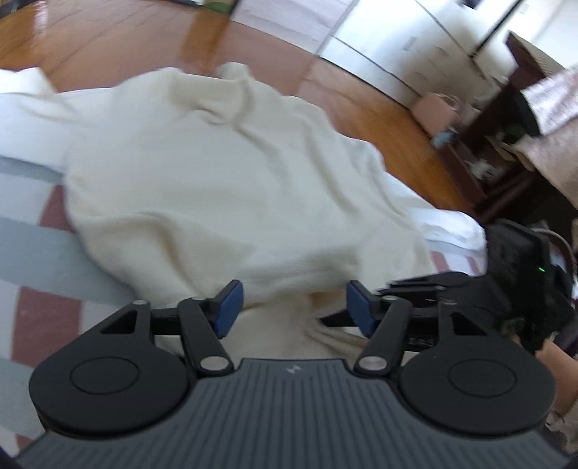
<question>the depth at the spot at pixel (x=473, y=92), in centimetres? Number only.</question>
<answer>129.5</answer>
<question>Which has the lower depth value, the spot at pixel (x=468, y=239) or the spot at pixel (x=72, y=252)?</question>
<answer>spot at pixel (x=72, y=252)</answer>
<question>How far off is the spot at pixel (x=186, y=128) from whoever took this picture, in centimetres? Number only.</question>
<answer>30.3</answer>
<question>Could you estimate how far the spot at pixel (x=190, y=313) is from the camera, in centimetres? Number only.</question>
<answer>8.7</answer>
